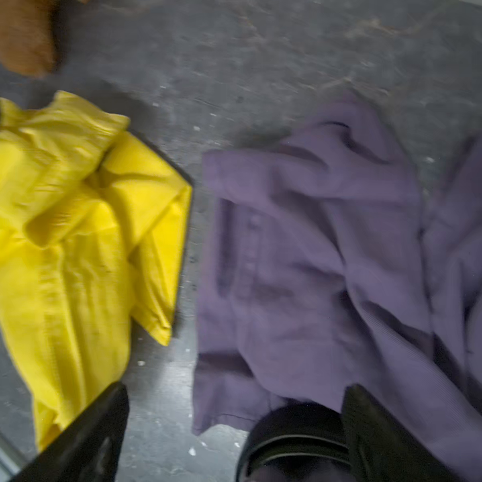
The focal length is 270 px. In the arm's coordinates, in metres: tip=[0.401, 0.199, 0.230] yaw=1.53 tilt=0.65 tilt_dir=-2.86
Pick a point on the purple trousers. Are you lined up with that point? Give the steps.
Purple trousers: pixel (326, 250)
Spot straight below the gripper: (281, 325)
Offset right in the image ≈ 0.044 m
Offset up in the image ≈ 0.069 m
Image right, in the arm's axes = (cos(yaw), sin(yaw)) = (cos(1.53), sin(1.53)) = (0.041, 0.999)
Image up, in the arm's axes = (-sin(yaw), cos(yaw)) = (-0.999, 0.041)
Move = offset right * image right + offset up * image up = 0.044 * (0.041, 0.999) + 0.069 * (-0.999, 0.041) = (-0.067, 0.047) m
Target = tip + move = (0.401, 0.199) + (-0.067, 0.047) = (0.334, 0.246) m
Distance to move = sqrt((-0.067)^2 + 0.047^2) = 0.082 m
Lined up (within 0.02 m)? 0.082 >= 0.02, so no
